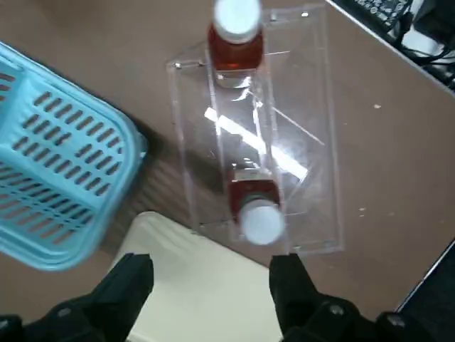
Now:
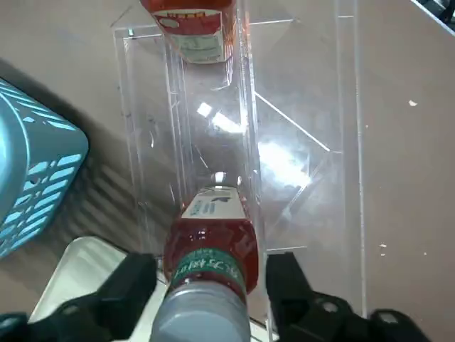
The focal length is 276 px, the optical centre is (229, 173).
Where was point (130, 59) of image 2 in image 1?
[178, 83]
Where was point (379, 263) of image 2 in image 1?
[361, 224]
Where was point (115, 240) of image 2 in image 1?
[169, 214]
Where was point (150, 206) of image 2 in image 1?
[194, 188]
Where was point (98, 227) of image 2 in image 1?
[156, 205]
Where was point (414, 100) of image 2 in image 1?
[378, 104]
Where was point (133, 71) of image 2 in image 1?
[180, 92]
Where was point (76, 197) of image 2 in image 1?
[139, 183]
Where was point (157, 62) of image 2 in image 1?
[197, 85]
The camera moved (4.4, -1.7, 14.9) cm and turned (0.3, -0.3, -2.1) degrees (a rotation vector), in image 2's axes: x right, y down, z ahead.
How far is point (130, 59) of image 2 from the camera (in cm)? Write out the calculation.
Same point in image 1: (178, 83)
Lens distortion: small
Corrected for the turn = (178, 83) rotated by (-0.3, 0.3, 2.1) degrees = (183, 83)
Disparity in x = 183 - 130 = 53 px
Pixels from centre = 183 - 229 = -46 px
Depth = (focal length × move right - pixels from centre × move ahead) / disparity = (276 × 4.4 - (-46) × 14.9) / 53 = (1214.4 - (-685.4)) / 53 = 1899.8 / 53 = 35.8 cm
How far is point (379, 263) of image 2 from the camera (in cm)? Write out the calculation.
Same point in image 1: (361, 224)
Lens distortion: small
Corrected for the turn = (361, 224) rotated by (-0.3, 0.3, 2.1) degrees = (361, 230)
Disparity in y = 230 - 263 = -33 px
Pixels from centre = 230 - 173 = 57 px
Depth = (focal length × move down - pixels from centre × move ahead) / disparity = (276 × (-1.7) - 57 × 14.9) / (-33) = (-469.2 - 849.3) / (-33) = -1318.5 / (-33) = 40.0 cm
